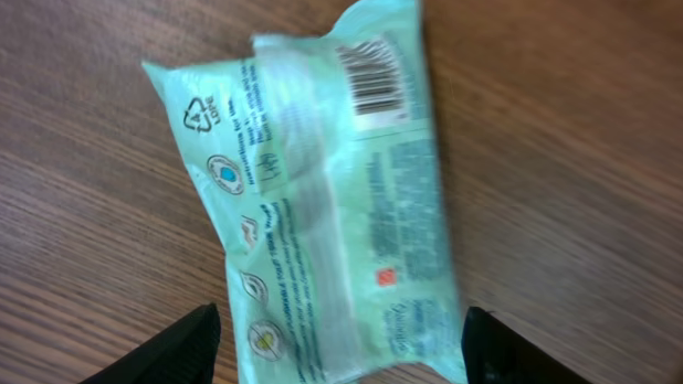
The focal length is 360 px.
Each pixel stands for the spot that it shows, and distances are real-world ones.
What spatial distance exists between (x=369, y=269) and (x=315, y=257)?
0.052ft

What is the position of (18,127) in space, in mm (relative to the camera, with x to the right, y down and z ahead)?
(-115, -23, 126)

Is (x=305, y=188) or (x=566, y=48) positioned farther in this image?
(x=566, y=48)

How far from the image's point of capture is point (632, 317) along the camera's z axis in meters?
0.14

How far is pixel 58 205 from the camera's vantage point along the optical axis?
131 mm

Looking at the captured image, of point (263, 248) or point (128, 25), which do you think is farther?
point (128, 25)

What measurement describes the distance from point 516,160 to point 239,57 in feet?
0.34

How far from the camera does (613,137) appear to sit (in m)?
0.13

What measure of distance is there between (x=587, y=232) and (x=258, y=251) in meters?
0.12

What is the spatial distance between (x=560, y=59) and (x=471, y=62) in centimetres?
3.1

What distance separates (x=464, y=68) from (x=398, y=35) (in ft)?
0.11

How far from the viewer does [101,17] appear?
0.12 metres

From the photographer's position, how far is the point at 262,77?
0.302 feet

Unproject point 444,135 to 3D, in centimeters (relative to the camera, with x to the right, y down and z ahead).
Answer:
(3.6, -2.0, 12.6)

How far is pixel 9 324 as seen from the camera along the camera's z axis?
14.0 centimetres

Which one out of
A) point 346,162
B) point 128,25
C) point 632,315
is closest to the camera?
point 346,162

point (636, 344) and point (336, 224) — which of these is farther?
point (636, 344)

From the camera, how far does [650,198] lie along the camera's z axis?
0.429ft

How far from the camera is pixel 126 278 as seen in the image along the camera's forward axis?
0.14 metres

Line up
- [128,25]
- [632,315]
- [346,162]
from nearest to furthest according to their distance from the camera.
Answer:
1. [346,162]
2. [128,25]
3. [632,315]

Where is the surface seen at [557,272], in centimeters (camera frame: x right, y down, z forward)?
(8.3, 3.1, 13.6)

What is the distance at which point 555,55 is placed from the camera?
121 millimetres
